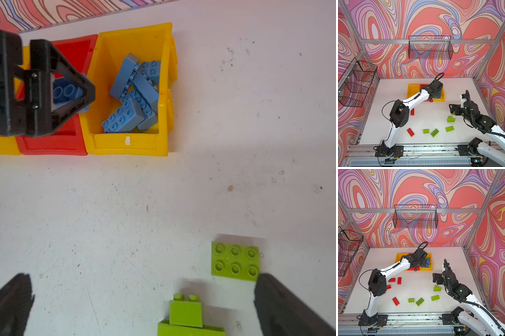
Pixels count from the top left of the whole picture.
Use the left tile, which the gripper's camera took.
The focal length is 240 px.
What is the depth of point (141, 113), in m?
0.347
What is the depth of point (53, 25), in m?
0.618
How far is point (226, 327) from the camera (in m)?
0.246
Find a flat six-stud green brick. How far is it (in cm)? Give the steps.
Location: (236, 259)
Opposite edges: (211, 259), (259, 264)
Apparent size = sqrt((259 - 211)^2 + (264 - 259)^2) = 48 px
Physical size ≈ 4.8 cm
Depth = focal length * physical size / apparent size = 240 * 4.8 / 48 = 24.0 cm
